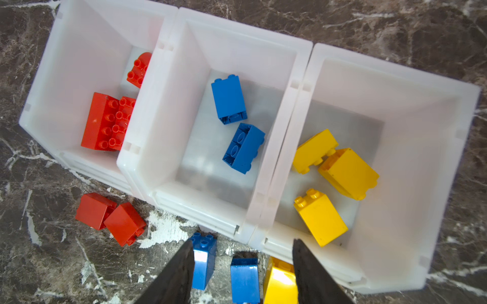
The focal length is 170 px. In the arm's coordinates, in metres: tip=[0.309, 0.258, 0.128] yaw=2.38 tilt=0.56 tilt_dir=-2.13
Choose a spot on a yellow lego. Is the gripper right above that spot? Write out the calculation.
Yellow lego: pixel (318, 213)
Where the gripper would land: (247, 224)
Error right in the picture ≈ 0.067 m
Error up in the picture ≈ -0.001 m
Picture right, in the arm's axes = (cos(yaw), sin(yaw)) = (cos(2.38), sin(2.38)) = (-0.724, 0.690)
Picture up, in the arm's axes = (-sin(yaw), cos(yaw)) = (-0.690, -0.724)
Move = error right × picture right + error up × picture up = 0.067 × (-0.724, 0.690) + (-0.001) × (-0.690, -0.724) = (-0.048, 0.047) m
Target = tip + move = (0.309, 0.258) + (-0.048, 0.047) = (0.261, 0.305) m
Distance to move = √((-0.048)² + 0.047²) = 0.067 m
Lined up (within 0.02 m)? 0.067 ≥ 0.02, so no
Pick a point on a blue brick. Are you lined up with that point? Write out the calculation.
Blue brick: pixel (242, 150)
Where the gripper would land: (247, 224)
Error right in the picture ≈ -0.008 m
Error up in the picture ≈ 0.060 m
Picture right, in the arm's axes = (cos(yaw), sin(yaw)) = (cos(2.38), sin(2.38)) = (-0.724, 0.690)
Picture up, in the arm's axes = (-sin(yaw), cos(yaw)) = (-0.690, -0.724)
Move = error right × picture right + error up × picture up = -0.008 × (-0.724, 0.690) + 0.060 × (-0.690, -0.724) = (-0.036, -0.049) m
Target = tip + move = (0.309, 0.258) + (-0.036, -0.049) = (0.273, 0.209) m
Distance to move = √((-0.036)² + (-0.049)²) = 0.061 m
Lined up (within 0.02 m)? 0.061 ≥ 0.02, so no
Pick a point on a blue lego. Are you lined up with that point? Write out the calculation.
Blue lego: pixel (227, 89)
Where the gripper would land: (247, 224)
Error right in the picture ≈ -0.024 m
Error up in the picture ≈ 0.122 m
Picture right, in the arm's axes = (cos(yaw), sin(yaw)) = (cos(2.38), sin(2.38)) = (-0.724, 0.690)
Picture up, in the arm's axes = (-sin(yaw), cos(yaw)) = (-0.690, -0.724)
Move = error right × picture right + error up × picture up = -0.024 × (-0.724, 0.690) + 0.122 × (-0.690, -0.724) = (-0.067, -0.105) m
Target = tip + move = (0.309, 0.258) + (-0.067, -0.105) = (0.242, 0.153) m
Distance to move = √((-0.067)² + (-0.105)²) = 0.125 m
Lined up (within 0.02 m)? 0.125 ≥ 0.02, so no
